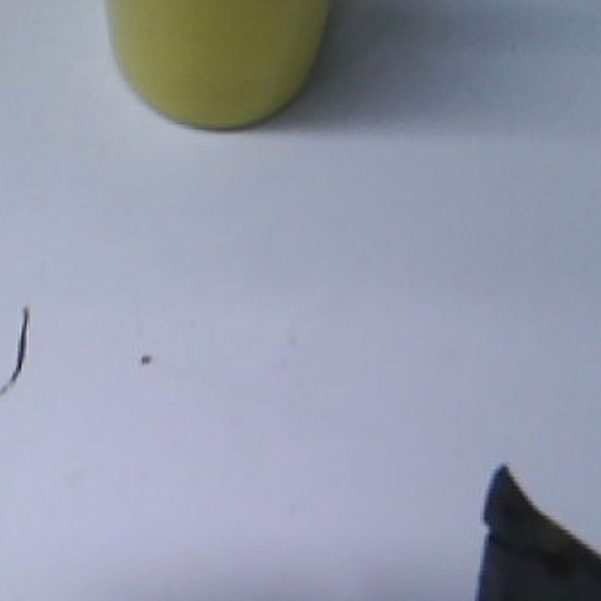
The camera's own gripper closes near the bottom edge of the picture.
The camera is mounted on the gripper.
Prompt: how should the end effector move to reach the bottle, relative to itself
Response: Left 0.1 inches; up 2.7 inches; forward 5.1 inches

